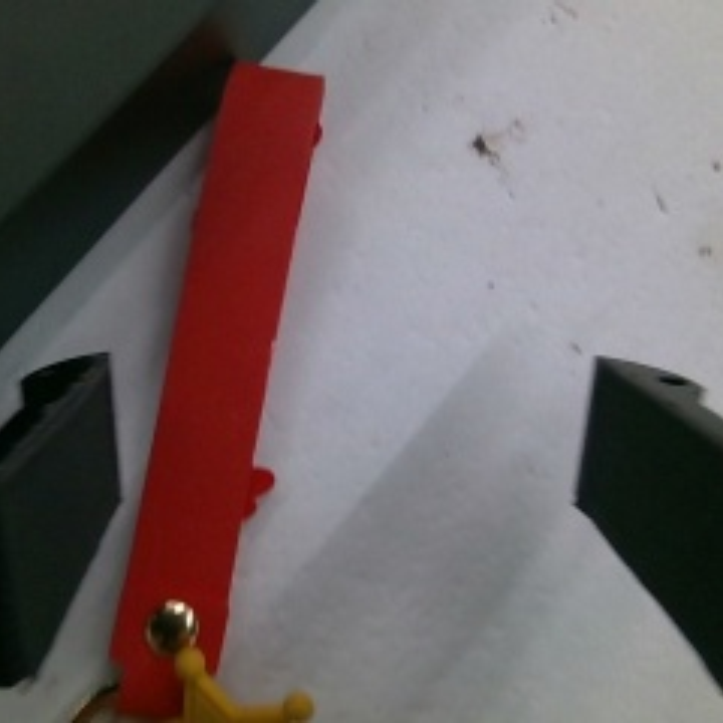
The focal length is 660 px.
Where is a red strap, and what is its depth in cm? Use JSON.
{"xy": [200, 489], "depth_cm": 10.3}
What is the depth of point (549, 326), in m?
0.125
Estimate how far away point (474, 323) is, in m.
0.123
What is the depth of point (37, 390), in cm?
7.9
